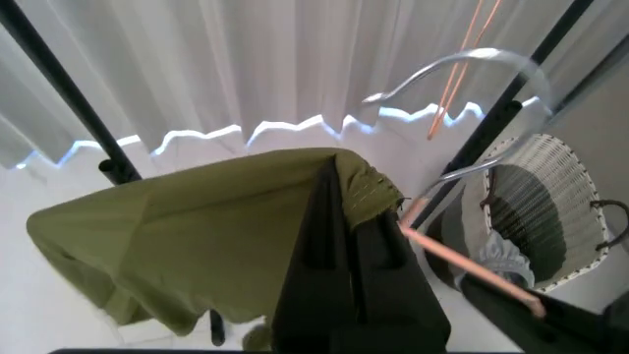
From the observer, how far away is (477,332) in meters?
1.091

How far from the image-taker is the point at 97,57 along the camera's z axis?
39.37 inches

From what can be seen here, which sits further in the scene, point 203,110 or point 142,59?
point 203,110

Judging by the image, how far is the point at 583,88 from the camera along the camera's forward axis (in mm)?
1429

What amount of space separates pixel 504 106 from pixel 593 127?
3.647 feet

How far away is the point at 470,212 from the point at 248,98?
918 millimetres

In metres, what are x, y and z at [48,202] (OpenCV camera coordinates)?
(-1.038, 0.096, 1.233)

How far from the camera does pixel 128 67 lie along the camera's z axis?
3.576 feet

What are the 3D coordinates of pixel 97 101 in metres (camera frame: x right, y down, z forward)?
(-0.804, -0.284, 1.175)

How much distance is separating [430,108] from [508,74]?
0.359 metres

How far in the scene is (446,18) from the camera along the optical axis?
1161 mm

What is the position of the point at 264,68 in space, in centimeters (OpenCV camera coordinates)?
(-18.6, -42.2, 122.4)

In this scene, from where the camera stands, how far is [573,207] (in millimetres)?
937

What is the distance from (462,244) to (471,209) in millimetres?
106

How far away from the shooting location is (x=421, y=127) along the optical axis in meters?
1.579

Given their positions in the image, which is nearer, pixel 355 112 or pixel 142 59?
pixel 142 59

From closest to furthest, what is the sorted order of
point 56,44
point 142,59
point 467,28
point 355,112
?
point 56,44 < point 142,59 < point 467,28 < point 355,112

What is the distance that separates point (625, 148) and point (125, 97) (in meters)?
1.937

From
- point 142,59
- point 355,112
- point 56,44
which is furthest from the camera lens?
point 355,112

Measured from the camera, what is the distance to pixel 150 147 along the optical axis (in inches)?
53.84

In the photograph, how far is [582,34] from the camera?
4.358 feet

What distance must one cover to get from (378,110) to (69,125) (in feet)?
4.288

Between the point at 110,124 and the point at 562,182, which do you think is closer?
the point at 562,182
